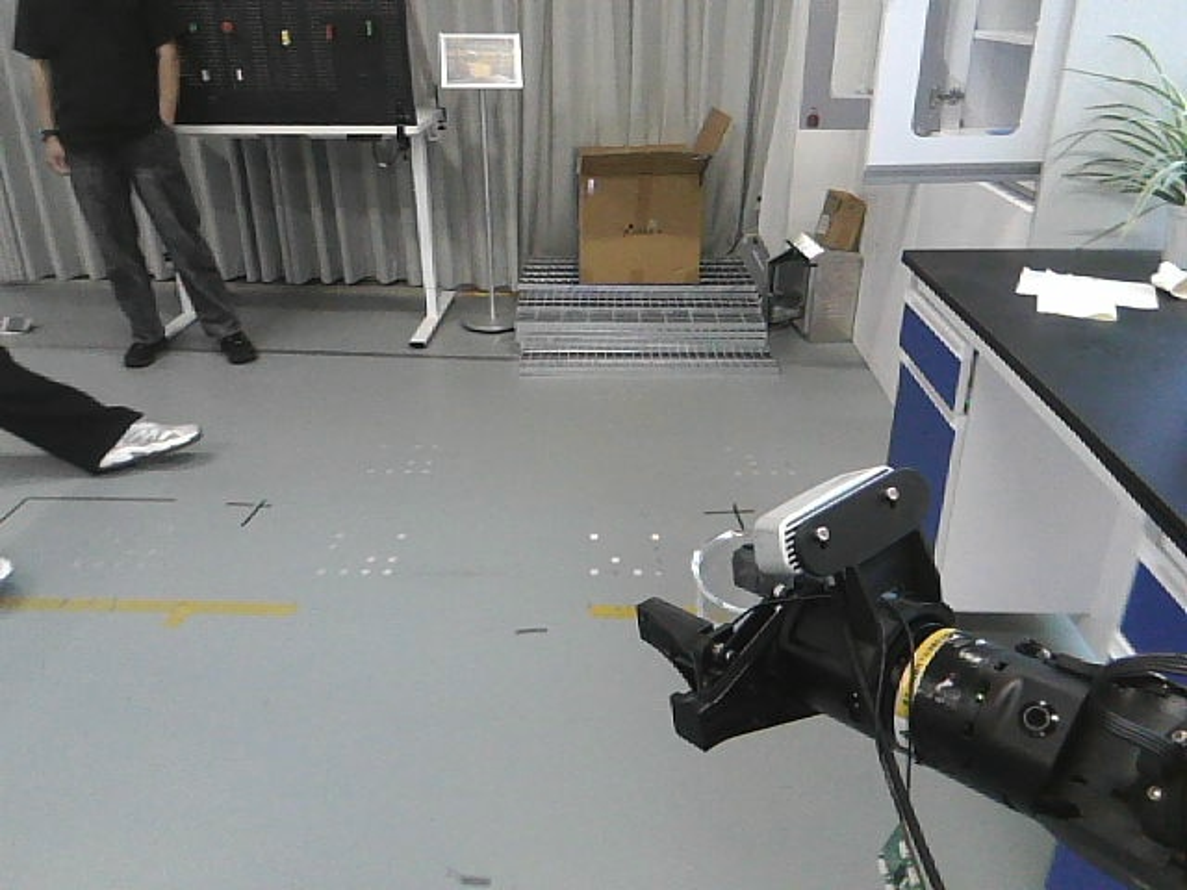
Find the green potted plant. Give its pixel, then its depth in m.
(1135, 147), 1.873 m
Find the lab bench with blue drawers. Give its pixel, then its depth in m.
(1039, 434), 1.797 m
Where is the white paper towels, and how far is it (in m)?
(1061, 293), 1.763 m
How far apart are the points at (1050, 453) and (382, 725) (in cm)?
143.8
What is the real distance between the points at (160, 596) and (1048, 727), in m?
2.245
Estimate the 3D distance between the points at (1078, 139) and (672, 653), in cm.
195.3
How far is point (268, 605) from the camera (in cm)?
217.8
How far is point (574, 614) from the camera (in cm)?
209.9
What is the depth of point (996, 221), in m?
2.229
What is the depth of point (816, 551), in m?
0.362
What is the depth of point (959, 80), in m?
2.750
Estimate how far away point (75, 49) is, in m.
3.136
